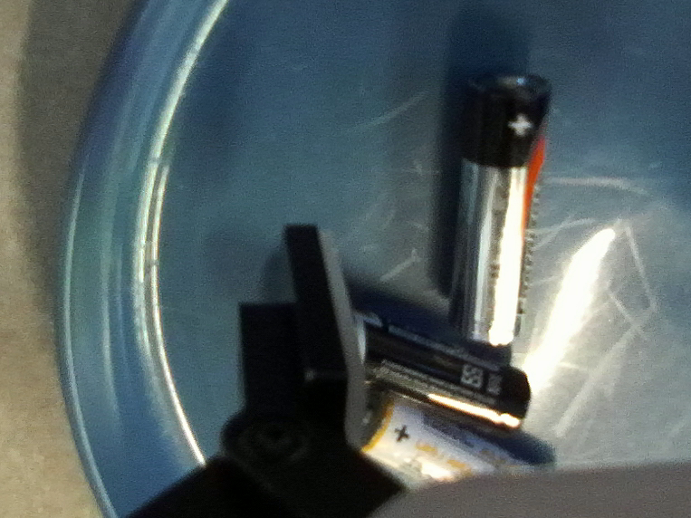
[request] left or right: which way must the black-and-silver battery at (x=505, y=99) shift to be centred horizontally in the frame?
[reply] Left
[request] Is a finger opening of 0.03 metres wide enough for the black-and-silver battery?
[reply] Yes
